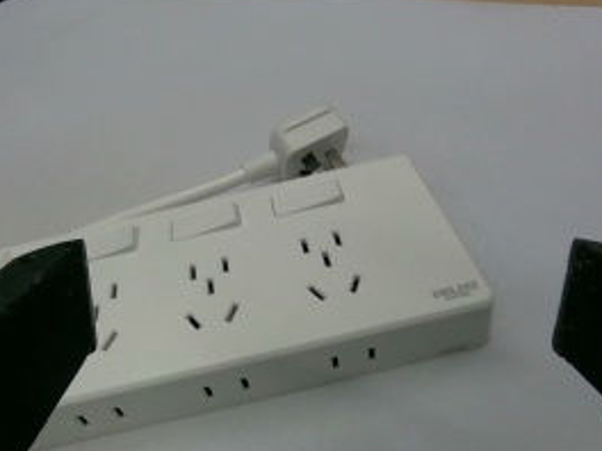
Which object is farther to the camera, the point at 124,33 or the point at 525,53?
the point at 124,33

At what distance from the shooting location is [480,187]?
9.26 inches

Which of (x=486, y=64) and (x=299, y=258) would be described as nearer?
(x=299, y=258)

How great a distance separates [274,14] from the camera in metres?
0.43

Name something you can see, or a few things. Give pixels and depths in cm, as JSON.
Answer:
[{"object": "power strip", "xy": [251, 301], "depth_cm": 17.4}]

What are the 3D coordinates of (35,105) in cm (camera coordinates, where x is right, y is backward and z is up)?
(-20.3, -36.8, 9.2)

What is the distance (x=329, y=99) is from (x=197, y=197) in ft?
0.40

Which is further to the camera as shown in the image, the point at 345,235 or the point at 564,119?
the point at 564,119

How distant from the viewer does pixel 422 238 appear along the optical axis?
0.608ft

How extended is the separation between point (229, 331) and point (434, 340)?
0.07m

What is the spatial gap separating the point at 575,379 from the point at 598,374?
0.298ft

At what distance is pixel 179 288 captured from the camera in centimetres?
18.3

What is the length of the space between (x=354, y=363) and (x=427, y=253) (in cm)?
4.6

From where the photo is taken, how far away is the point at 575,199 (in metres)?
0.22

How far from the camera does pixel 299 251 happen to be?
7.42 inches

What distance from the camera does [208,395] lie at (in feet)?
0.55

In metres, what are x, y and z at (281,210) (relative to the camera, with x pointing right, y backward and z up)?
(-0.008, -0.205, 0.006)

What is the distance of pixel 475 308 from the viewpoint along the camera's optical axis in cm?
16.3
